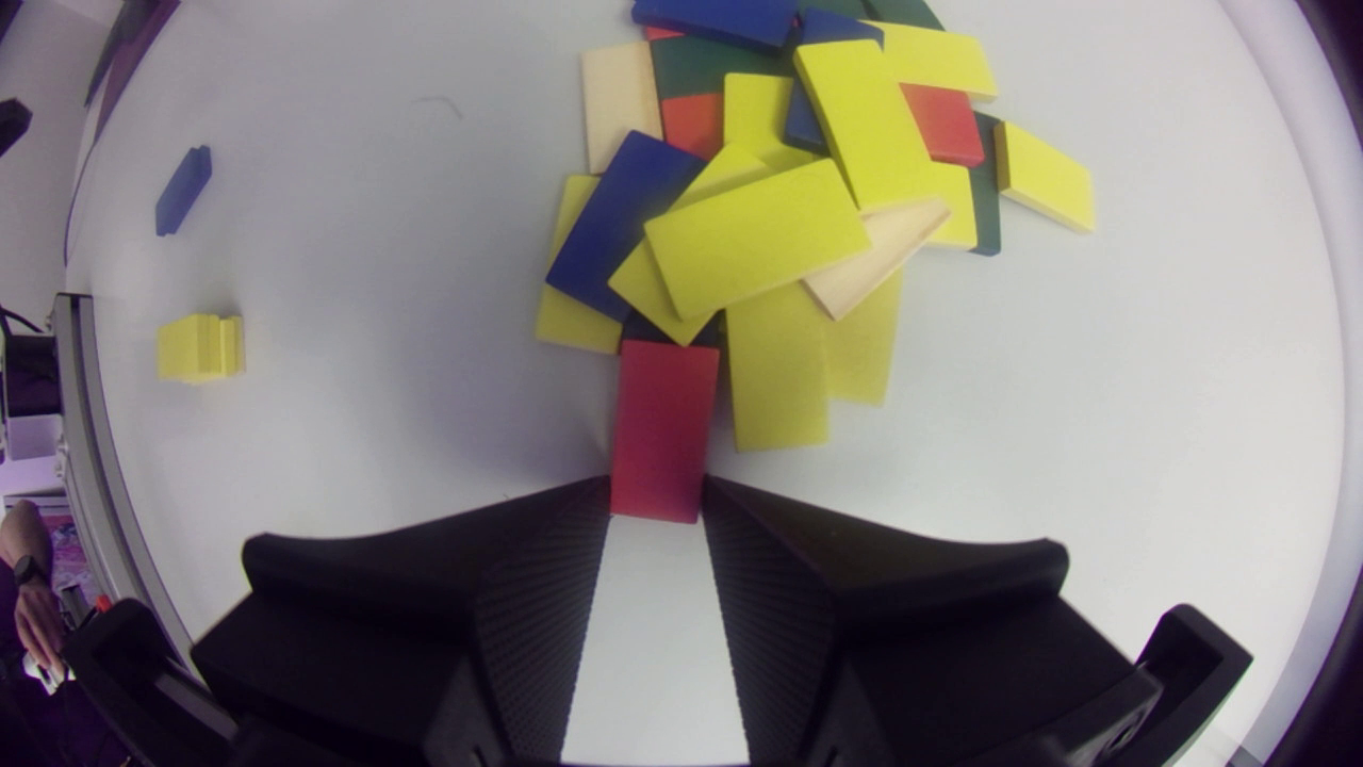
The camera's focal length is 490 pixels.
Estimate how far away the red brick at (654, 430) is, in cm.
12.2
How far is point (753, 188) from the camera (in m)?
0.092
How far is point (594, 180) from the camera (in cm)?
11.2
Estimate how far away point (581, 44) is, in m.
0.119
